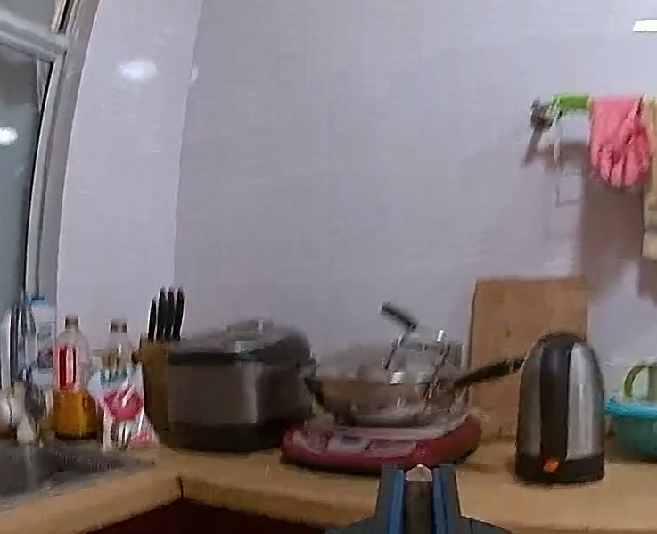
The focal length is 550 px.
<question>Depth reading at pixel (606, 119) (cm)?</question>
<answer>102.7cm</answer>
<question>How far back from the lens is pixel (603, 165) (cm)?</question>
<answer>99.5cm</answer>
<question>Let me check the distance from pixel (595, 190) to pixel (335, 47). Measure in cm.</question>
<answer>83.8cm</answer>
